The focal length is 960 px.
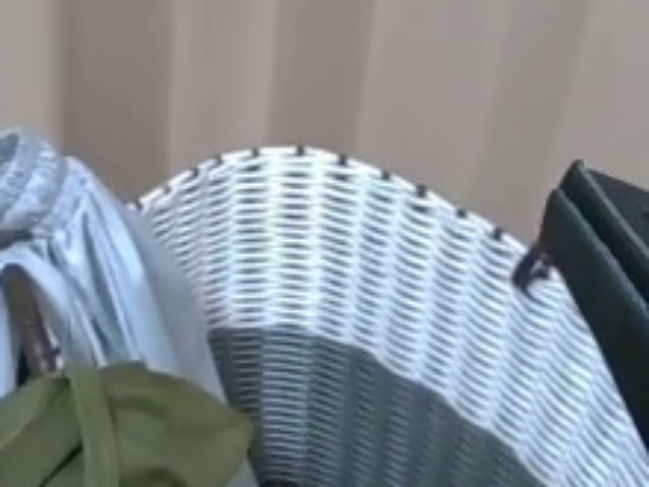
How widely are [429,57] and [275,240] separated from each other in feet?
0.816

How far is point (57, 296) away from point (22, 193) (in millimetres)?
58

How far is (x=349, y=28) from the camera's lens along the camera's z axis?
86.4 centimetres

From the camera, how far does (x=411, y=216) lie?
2.298ft

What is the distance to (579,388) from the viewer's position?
59.9 cm

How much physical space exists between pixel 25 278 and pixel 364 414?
15.64 inches

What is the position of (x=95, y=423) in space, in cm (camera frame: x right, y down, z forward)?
(-9.7, 7.6, 39.6)

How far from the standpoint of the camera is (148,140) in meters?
0.884

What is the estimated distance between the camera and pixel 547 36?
883mm

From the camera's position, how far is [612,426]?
22.72 inches

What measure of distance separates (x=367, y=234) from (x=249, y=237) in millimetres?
90

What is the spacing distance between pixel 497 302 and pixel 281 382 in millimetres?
233

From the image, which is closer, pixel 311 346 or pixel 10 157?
pixel 10 157

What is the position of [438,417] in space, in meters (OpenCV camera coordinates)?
(0.078, 0.126, 0.725)

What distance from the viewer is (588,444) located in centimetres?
60.0

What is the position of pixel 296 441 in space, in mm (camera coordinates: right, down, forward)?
(-27, 170, 835)

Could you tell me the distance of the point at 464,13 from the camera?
2.857ft

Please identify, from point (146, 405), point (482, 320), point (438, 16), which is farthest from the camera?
point (438, 16)

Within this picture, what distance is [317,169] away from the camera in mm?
741

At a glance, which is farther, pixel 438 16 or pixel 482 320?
pixel 438 16

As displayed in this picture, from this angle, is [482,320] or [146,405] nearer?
[146,405]

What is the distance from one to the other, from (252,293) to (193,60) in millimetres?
222

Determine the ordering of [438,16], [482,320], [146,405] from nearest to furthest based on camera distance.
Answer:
[146,405] → [482,320] → [438,16]
